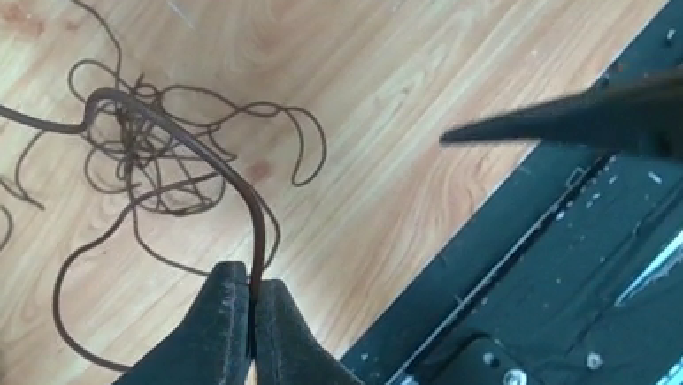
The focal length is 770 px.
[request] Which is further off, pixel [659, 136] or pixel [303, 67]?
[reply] pixel [303, 67]
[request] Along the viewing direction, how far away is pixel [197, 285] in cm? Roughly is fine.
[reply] about 47 centimeters
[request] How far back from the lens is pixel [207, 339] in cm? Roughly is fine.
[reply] about 10 centimeters
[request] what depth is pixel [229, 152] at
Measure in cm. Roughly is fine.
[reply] about 46 centimeters
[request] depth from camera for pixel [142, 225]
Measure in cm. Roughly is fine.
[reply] about 46 centimeters
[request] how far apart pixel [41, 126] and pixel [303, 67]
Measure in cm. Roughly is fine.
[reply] about 16 centimeters
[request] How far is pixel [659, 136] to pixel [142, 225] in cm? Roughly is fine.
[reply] about 34 centimeters
